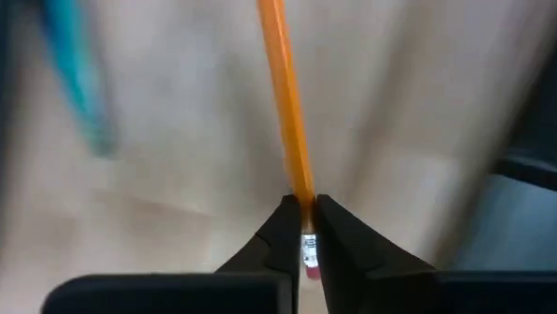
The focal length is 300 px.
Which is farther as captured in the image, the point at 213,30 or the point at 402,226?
the point at 402,226

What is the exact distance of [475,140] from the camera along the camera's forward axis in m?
0.12

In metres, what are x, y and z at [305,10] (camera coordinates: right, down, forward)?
(0.009, -0.049, 0.103)

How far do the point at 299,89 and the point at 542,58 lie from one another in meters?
0.10

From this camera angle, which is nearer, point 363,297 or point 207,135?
point 363,297

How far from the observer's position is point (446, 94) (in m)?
0.11

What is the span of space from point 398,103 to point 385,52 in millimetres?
19

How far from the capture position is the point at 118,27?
9.8cm

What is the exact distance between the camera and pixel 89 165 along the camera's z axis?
0.10 meters

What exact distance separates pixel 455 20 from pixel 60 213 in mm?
156

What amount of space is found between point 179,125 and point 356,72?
0.213ft

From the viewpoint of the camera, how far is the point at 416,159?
11.7cm

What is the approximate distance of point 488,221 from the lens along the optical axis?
125 mm

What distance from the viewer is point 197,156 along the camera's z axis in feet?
0.35

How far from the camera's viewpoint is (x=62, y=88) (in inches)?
3.88

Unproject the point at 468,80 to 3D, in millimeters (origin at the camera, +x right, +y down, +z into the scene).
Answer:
(73, -29, 114)

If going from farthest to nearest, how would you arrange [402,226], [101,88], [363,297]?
[402,226]
[101,88]
[363,297]

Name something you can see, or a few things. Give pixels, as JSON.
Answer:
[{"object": "pink eraser", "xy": [312, 271]}, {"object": "metal band", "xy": [305, 195]}]
